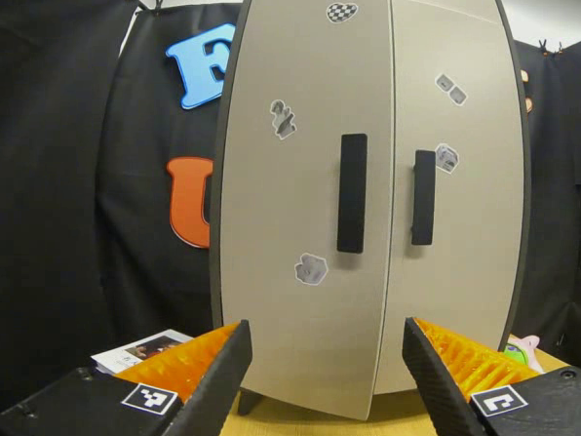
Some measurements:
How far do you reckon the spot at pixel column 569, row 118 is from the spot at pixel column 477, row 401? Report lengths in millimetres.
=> 1543 millimetres.
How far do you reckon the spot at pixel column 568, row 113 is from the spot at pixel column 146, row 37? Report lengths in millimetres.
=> 1955 millimetres.
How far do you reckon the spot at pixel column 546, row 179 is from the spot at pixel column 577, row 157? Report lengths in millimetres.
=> 237 millimetres.
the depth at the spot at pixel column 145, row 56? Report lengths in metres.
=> 1.071 metres.
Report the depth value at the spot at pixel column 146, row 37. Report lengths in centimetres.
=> 107.3 centimetres.
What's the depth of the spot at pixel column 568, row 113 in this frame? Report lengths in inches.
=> 35.0 inches.
